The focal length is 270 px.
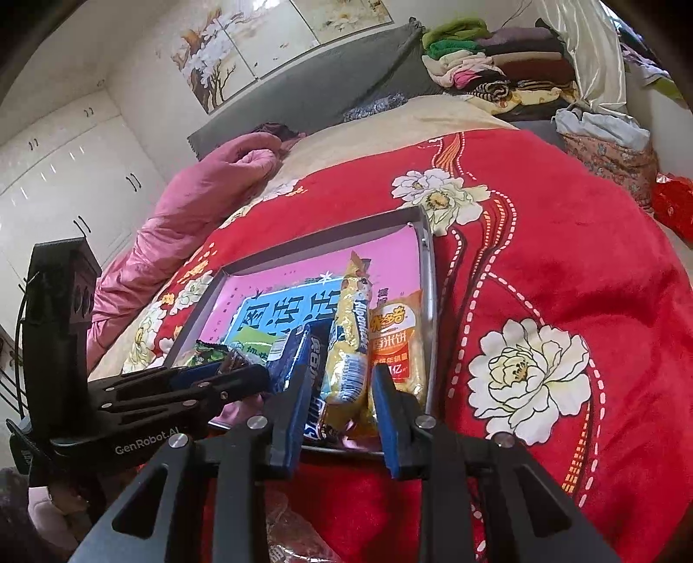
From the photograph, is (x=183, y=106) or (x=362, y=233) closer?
(x=362, y=233)

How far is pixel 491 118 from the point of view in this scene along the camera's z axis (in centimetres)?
50.8

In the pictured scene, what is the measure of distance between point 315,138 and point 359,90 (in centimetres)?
58.1

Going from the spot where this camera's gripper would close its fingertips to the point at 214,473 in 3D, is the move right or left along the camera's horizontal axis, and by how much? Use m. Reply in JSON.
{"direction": "left", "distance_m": 0.041}

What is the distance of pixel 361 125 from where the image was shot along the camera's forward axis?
105.7 centimetres

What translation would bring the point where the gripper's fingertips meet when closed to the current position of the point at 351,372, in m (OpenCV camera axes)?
(0.003, 0.001, 0.012)

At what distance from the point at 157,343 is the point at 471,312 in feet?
1.459

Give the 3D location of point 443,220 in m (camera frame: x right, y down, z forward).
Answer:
(0.104, -0.086, 0.255)

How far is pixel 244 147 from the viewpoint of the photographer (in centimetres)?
106.5

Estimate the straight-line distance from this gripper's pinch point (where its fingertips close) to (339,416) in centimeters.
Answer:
2.7

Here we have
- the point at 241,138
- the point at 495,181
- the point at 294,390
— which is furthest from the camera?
the point at 241,138

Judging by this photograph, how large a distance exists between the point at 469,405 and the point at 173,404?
16.2 cm

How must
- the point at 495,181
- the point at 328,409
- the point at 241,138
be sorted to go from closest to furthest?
the point at 328,409 < the point at 495,181 < the point at 241,138

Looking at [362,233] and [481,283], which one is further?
[362,233]

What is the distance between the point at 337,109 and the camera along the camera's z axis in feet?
5.040

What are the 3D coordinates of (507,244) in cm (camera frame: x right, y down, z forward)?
(13.3, -4.8, 18.2)

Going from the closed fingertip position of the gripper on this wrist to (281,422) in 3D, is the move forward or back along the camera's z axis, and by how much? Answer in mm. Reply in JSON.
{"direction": "back", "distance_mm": 51}

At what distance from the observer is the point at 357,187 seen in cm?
42.9

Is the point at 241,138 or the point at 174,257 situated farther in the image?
the point at 241,138

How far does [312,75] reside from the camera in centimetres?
141.3

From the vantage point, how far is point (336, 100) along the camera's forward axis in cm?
149.6

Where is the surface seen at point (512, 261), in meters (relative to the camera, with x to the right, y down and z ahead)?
(0.128, -0.032, 0.172)

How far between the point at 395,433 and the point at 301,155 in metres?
1.202

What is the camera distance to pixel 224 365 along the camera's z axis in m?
0.180

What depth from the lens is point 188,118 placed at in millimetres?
1759

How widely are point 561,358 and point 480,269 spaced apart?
92 millimetres

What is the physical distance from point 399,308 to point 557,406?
116mm
